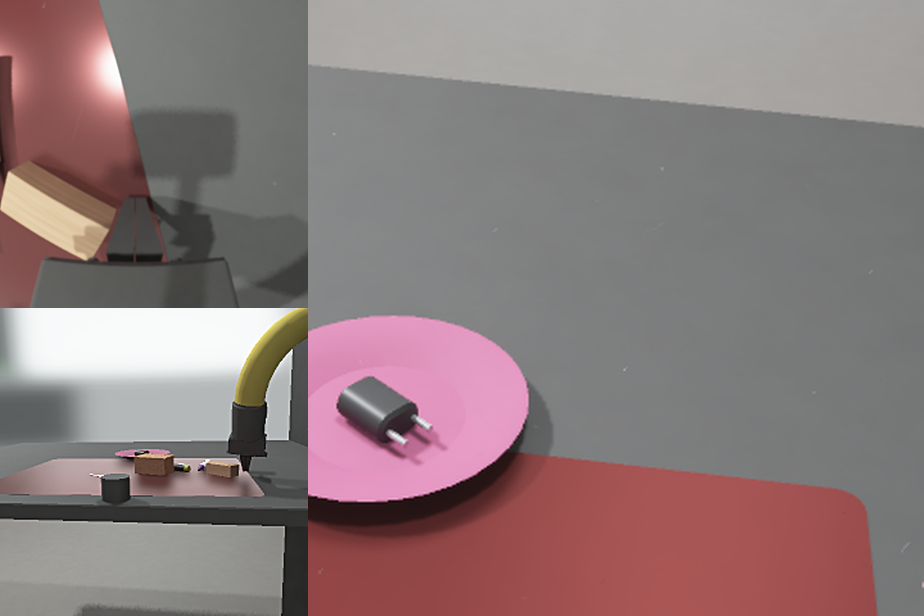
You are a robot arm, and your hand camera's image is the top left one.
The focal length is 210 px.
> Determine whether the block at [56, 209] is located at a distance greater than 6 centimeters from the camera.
yes
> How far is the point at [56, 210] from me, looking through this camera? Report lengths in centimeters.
About 11.3 centimeters from the camera.
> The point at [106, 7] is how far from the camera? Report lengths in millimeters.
Depth: 110 millimeters.
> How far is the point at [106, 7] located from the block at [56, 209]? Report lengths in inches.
Around 5.1 inches, point to point.
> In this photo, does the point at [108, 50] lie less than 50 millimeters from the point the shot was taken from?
no
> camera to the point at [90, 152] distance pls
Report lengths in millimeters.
Maybe 131 millimeters.
